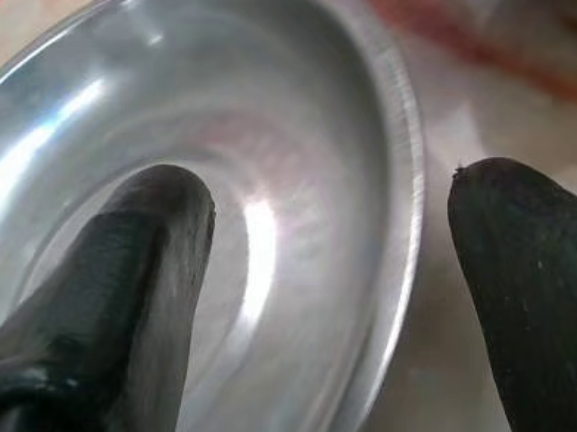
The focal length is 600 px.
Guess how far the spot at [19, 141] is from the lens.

20.7 cm

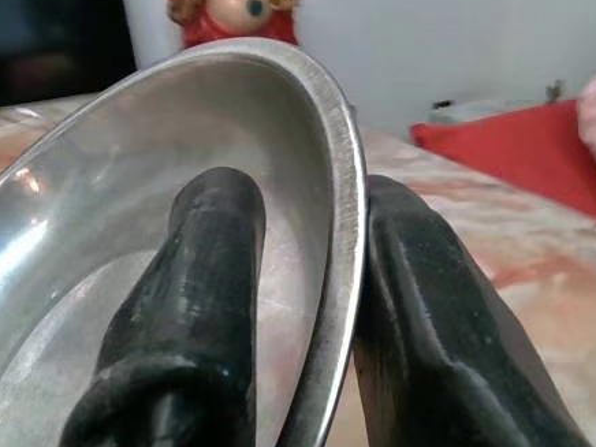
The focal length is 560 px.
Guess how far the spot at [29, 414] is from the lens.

16.1 cm

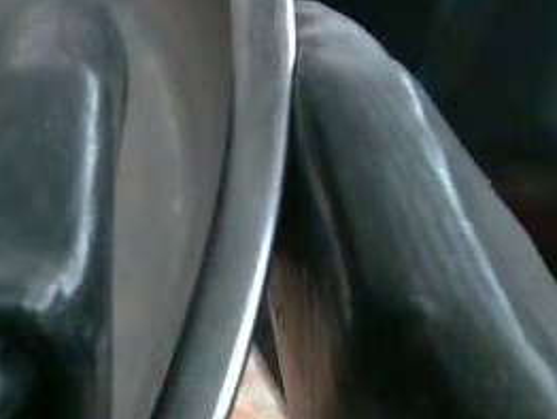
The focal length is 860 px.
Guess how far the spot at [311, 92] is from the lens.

7.1 cm

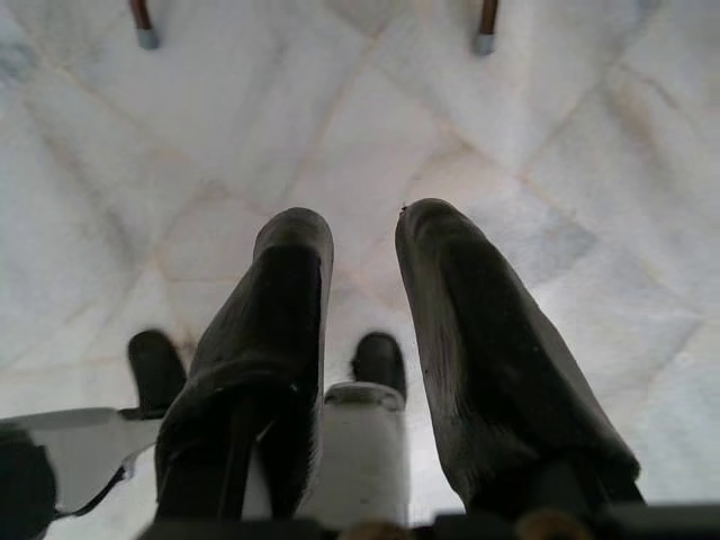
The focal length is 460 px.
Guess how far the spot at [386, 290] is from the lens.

62.0 cm

